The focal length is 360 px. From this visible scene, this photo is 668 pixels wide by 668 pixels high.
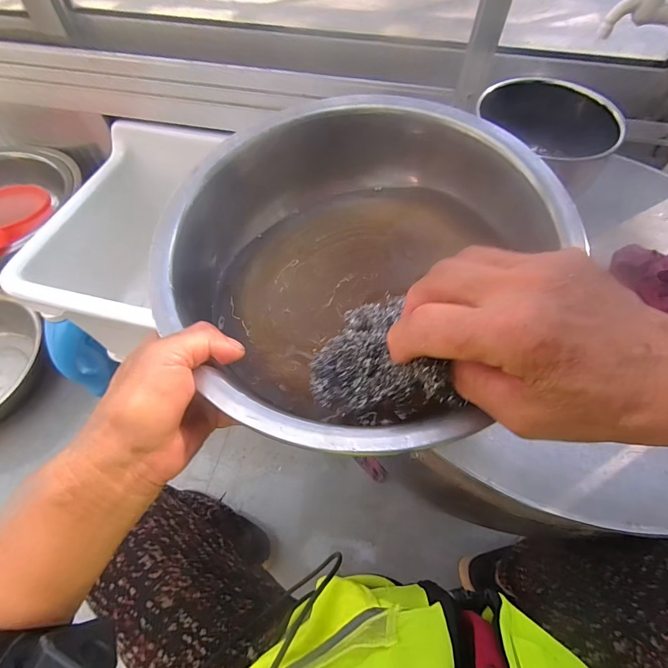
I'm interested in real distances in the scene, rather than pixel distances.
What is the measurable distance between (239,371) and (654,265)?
0.425m

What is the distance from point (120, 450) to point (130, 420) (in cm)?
1.6

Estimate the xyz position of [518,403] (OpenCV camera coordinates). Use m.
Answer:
(0.079, 0.030, 0.154)

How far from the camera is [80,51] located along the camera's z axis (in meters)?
0.641

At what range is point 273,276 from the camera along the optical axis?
317mm

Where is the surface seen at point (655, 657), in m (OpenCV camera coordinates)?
(0.321, 0.323, 0.358)

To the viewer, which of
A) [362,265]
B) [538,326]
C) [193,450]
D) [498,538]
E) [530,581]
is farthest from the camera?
[498,538]

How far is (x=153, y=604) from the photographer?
0.360m

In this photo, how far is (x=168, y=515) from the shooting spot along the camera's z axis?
42.1cm

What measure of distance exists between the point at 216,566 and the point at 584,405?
436 mm

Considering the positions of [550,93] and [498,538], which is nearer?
[550,93]

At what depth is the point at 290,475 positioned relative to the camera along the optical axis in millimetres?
883

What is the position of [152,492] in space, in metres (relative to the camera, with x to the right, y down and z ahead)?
(-0.103, 0.090, 0.204)

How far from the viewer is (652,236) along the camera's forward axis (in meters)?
0.450

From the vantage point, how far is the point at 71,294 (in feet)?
2.184

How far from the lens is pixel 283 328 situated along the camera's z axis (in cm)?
28.3

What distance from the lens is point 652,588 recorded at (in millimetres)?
388

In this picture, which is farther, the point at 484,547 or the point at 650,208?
the point at 484,547

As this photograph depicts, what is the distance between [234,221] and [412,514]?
748 millimetres

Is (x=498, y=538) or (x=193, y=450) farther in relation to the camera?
(x=498, y=538)

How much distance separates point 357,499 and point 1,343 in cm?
114.2

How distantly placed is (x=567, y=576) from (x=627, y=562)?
7.4 centimetres

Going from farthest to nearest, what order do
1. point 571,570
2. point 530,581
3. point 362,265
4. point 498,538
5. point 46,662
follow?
1. point 498,538
2. point 530,581
3. point 571,570
4. point 362,265
5. point 46,662
